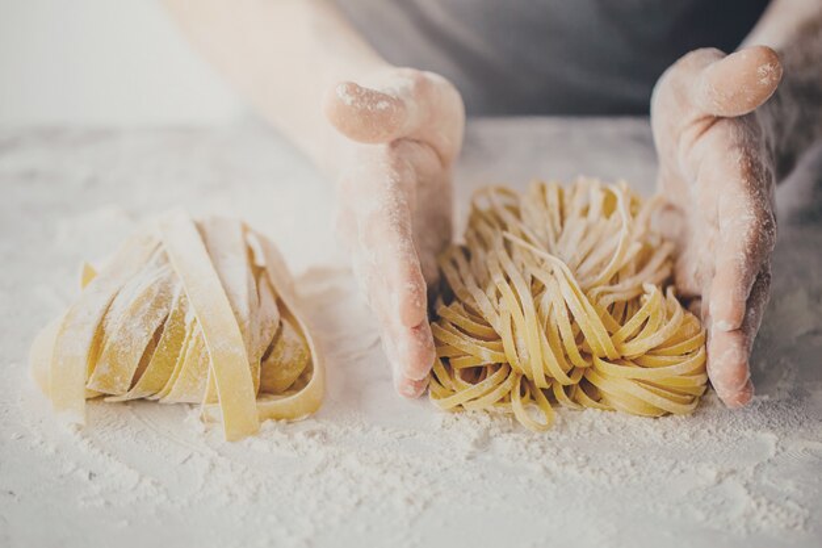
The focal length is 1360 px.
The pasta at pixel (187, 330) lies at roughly 0.499 meters from the camera.
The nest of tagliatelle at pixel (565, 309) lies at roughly 0.505 meters from the camera.
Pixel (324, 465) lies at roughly 0.474 meters from the camera.
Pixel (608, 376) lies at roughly 0.502 meters from the camera.
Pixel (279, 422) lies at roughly 0.492 meters from the camera.
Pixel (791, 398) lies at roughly 0.510 meters from the camera.
